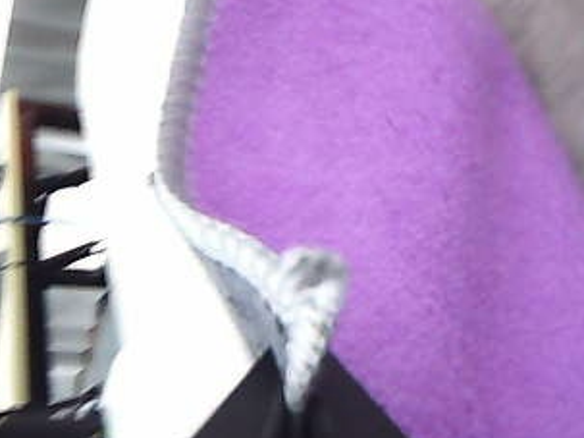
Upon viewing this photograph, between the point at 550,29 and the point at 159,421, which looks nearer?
the point at 550,29

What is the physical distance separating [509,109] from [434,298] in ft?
0.170

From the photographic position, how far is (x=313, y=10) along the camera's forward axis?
0.165 m

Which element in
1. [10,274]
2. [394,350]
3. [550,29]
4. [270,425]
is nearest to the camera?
[270,425]

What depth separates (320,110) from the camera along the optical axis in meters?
0.155

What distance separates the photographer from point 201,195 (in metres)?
0.142

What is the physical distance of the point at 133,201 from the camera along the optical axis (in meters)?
0.534

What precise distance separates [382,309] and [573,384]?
33mm

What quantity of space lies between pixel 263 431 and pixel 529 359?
0.196 feet

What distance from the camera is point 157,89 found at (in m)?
0.513

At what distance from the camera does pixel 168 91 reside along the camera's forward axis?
15.1cm

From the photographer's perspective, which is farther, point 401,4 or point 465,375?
point 401,4

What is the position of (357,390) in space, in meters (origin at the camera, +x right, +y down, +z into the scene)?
(0.008, 0.021, 0.110)

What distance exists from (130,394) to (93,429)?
59mm

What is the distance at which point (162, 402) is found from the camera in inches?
17.28

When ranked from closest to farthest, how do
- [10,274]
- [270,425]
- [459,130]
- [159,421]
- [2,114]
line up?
[270,425], [459,130], [159,421], [10,274], [2,114]

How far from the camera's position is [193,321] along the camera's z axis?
407mm

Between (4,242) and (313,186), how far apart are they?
3.575 feet

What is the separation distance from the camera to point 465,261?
5.80 inches

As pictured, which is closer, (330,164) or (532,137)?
(330,164)

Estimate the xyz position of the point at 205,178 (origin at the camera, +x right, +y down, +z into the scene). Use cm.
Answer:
(-1.4, -0.7, 14.3)

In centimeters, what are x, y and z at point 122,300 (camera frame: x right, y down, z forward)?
(-10.3, 4.9, 53.4)

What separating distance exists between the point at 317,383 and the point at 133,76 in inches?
19.10
